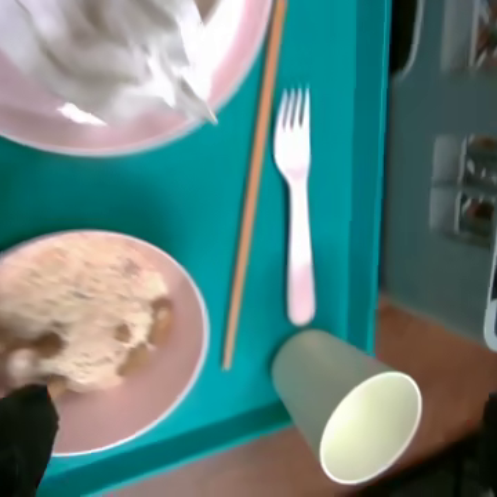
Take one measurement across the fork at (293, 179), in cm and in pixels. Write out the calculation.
Real span ≈ 15.6 cm
Opposite edges: (291, 90), (297, 325)
Span in pixels = √((297 - 291)² + (325 - 90)²) = 235 px
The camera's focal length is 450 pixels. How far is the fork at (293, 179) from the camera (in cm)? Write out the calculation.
Depth = focal length · real span / span in pixels = 450 · 15.6 / 235 = 29.9 cm
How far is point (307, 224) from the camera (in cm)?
29.7
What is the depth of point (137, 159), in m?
0.246
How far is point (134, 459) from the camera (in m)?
0.298
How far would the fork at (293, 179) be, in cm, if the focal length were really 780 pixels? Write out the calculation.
Depth = focal length · real span / span in pixels = 780 · 15.6 / 235 = 51.8 cm
